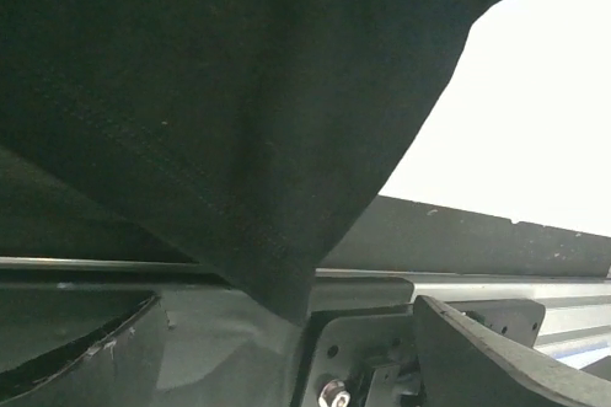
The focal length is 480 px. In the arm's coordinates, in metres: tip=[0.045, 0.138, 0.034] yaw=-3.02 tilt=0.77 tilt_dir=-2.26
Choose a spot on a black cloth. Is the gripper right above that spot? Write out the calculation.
Black cloth: at (231, 98)
Where the gripper would land: (254, 284)
Gap right in the image: about -0.006 m
Gap up in the image: about 0.062 m
Image right, in the arm's axes = (cos(yaw), sin(yaw)) = (cos(-3.02), sin(-3.02)) = (-0.993, -0.121)
Image up, in the arm's axes = (-sin(yaw), cos(yaw)) = (0.121, -0.993)
Move = gap right * image right + gap up * image up = -0.006 * (-0.993, -0.121) + 0.062 * (0.121, -0.993) = (0.013, -0.061) m
Target = tip + move = (0.045, 0.138) + (0.013, -0.061) = (0.058, 0.077) m
Distance to move = sqrt(0.013^2 + (-0.061)^2) = 0.062 m
Lined up (within 0.02 m)? 0.062 >= 0.02, so no
